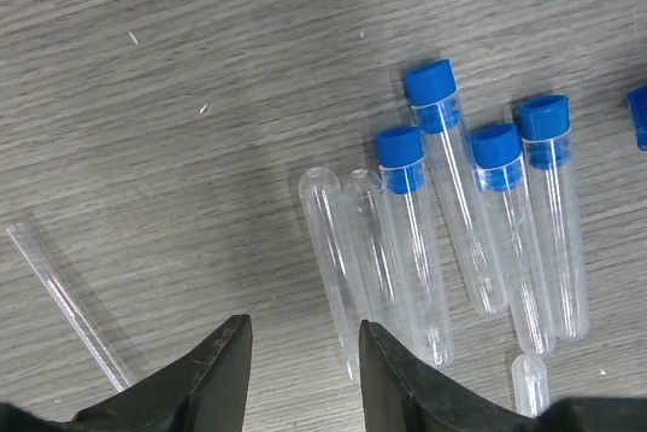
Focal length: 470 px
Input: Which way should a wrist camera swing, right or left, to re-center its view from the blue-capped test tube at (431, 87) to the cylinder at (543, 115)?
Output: right
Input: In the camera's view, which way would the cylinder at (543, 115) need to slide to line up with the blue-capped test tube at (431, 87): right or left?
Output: left
